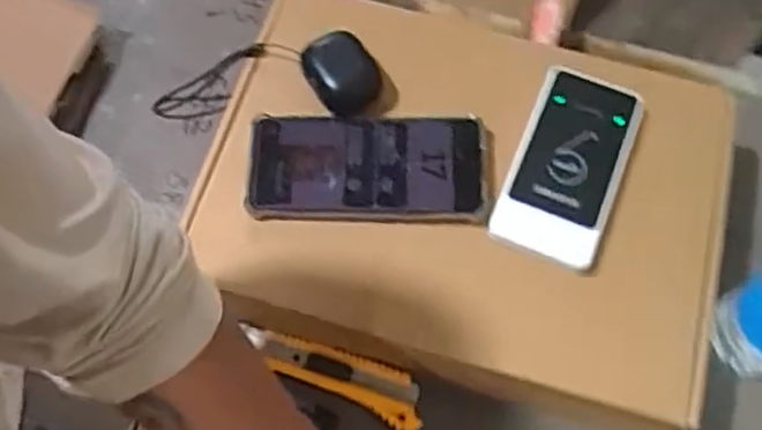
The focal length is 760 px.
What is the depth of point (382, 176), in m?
0.526
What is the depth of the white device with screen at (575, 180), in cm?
53.7
